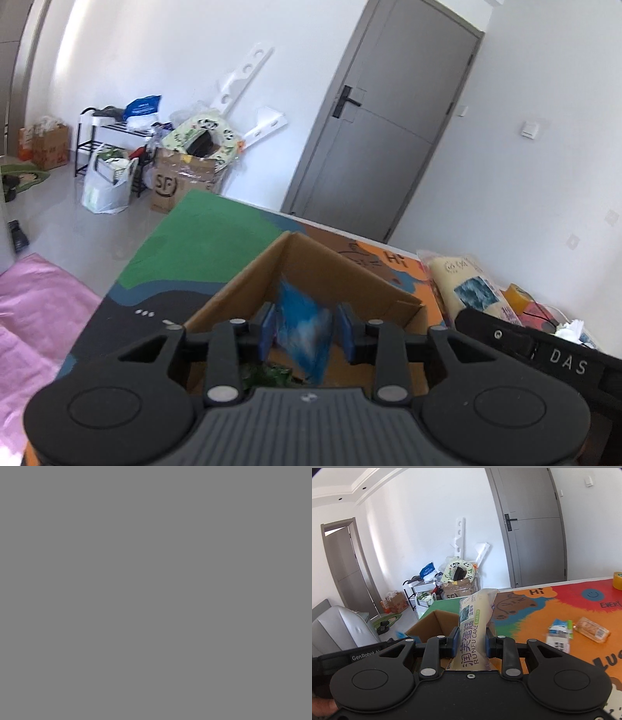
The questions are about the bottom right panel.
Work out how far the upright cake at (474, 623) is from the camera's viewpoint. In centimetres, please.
Around 12.7 centimetres
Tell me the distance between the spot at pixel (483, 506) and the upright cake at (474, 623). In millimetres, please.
Around 1846 millimetres
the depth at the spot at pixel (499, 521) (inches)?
Around 63.9 inches
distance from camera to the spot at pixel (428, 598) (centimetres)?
Around 179.7 centimetres
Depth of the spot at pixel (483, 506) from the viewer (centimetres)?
Around 156.8 centimetres
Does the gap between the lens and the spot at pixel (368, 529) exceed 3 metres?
No
